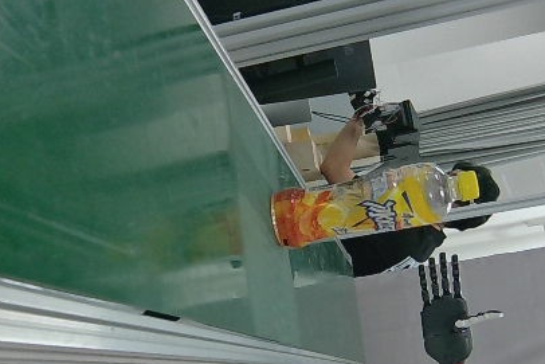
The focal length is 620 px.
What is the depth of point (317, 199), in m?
0.680
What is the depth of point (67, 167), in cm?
24.4
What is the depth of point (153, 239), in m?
0.323
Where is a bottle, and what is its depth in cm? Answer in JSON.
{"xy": [408, 196], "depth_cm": 68.4}
